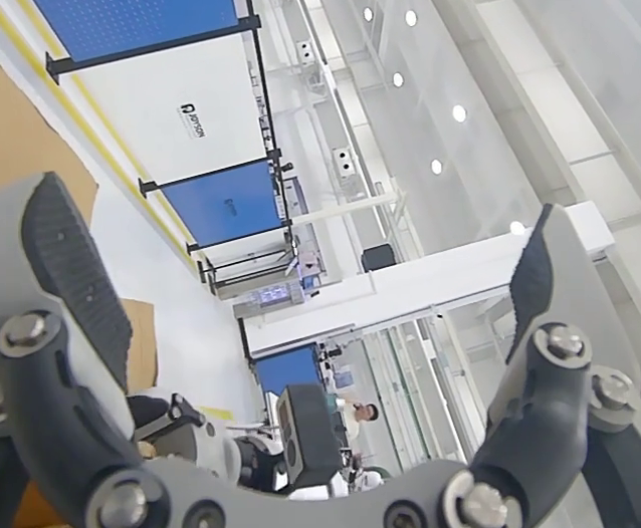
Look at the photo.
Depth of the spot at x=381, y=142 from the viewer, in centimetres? Looks like 745.4 centimetres.
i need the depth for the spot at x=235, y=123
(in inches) It's roughly 123.3 inches from the lens.
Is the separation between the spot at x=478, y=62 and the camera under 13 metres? yes
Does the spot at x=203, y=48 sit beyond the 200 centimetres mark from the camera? yes
